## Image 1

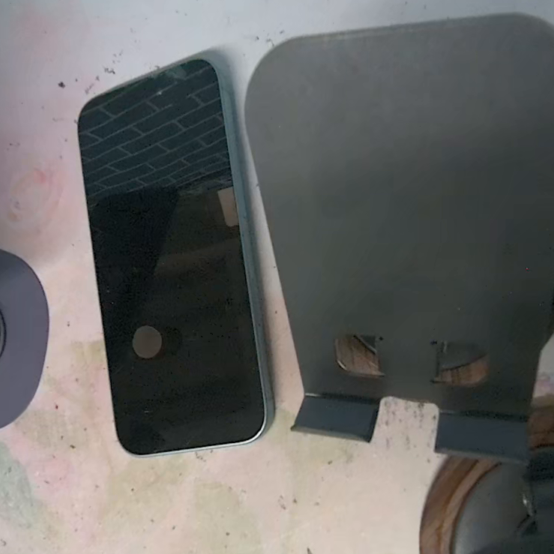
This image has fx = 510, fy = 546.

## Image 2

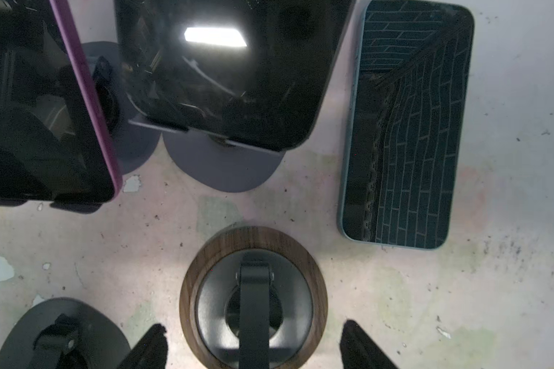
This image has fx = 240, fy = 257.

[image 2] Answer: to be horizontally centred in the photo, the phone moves left.
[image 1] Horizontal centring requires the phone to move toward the right.
